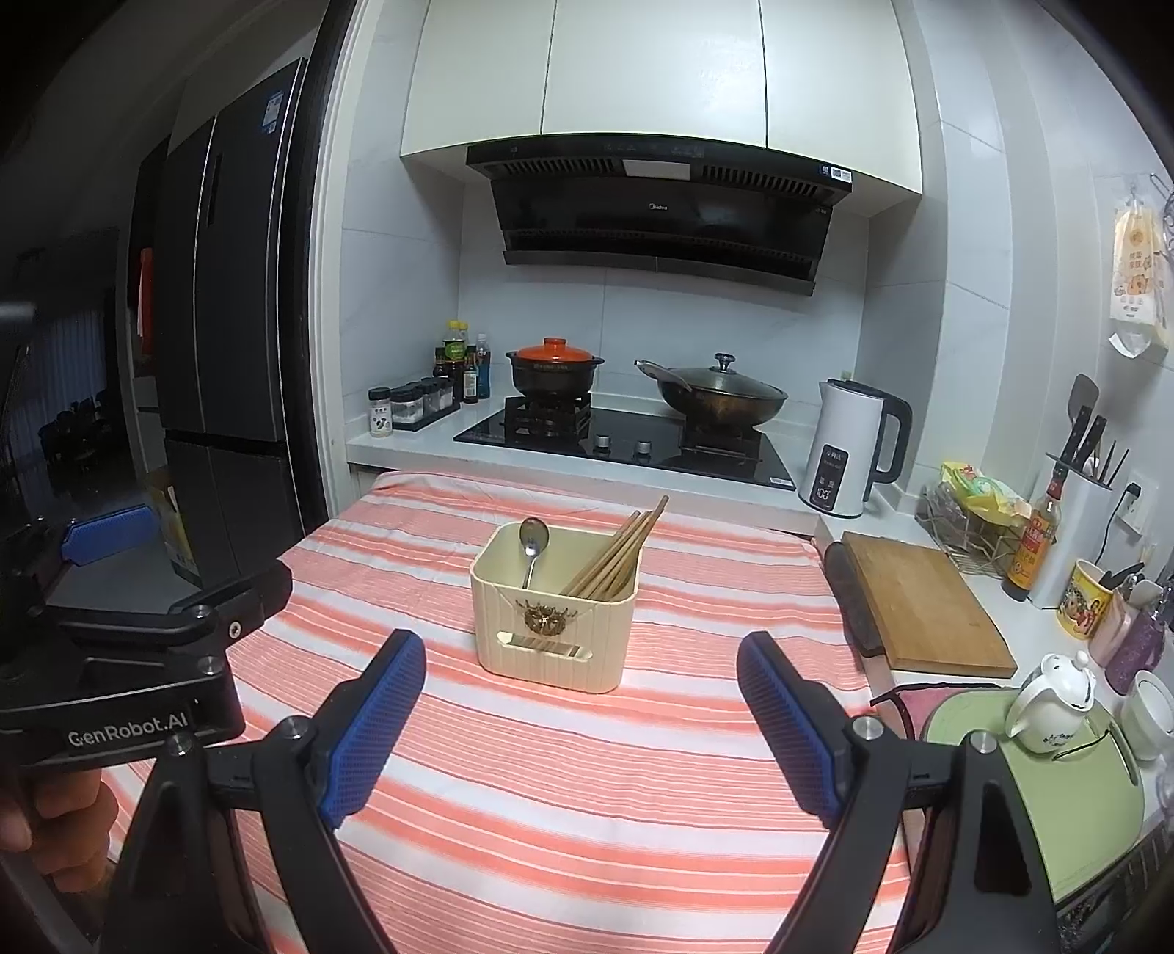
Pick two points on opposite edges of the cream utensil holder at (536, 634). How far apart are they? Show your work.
Real size ≈ 15.4 cm
Edges: (473, 591), (632, 619)
Size in the image = sqrt((632 - 473)^2 + (619 - 591)^2) = 161 px
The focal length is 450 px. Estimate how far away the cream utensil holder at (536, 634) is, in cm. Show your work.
Depth = focal length * real size / size in the image = 450 * 15.4 / 161 = 43.0 cm
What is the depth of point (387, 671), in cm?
10.0
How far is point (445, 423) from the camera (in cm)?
109.4
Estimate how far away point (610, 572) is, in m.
0.491
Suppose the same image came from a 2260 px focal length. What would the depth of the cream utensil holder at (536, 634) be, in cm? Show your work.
Depth = focal length * real size / size in the image = 2260 * 15.4 / 161 = 216.2 cm
